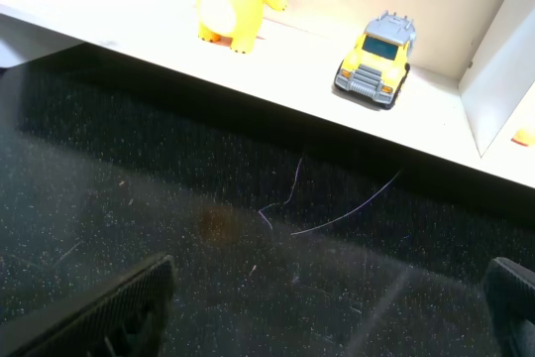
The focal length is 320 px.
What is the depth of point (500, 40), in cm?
33.7
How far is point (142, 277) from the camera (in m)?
0.083
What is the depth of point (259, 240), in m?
0.277
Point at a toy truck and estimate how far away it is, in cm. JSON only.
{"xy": [373, 70], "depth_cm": 30.2}
